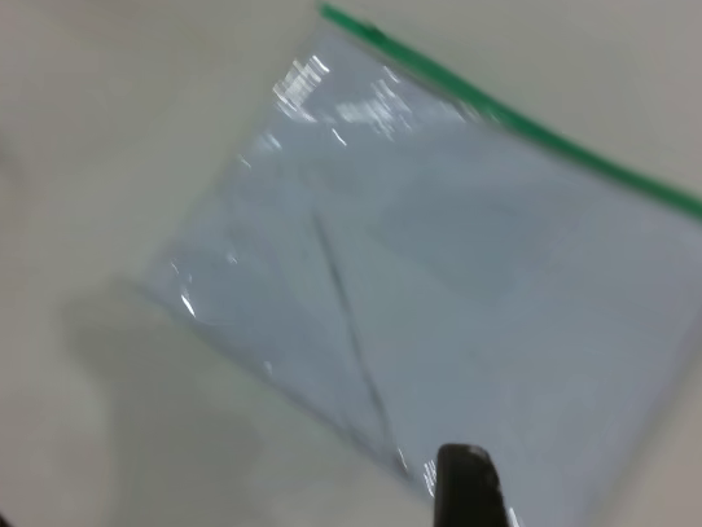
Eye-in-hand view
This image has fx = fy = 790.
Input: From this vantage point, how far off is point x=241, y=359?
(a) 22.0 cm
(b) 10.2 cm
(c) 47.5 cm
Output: c
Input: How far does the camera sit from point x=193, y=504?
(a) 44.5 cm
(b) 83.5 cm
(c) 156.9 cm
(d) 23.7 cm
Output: a
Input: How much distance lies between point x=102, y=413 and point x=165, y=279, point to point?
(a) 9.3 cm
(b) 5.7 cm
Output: a
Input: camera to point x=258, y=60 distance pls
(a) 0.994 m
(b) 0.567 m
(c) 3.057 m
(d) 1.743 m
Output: b
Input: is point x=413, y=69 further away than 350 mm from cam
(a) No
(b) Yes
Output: b
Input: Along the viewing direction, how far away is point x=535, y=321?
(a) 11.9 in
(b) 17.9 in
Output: b
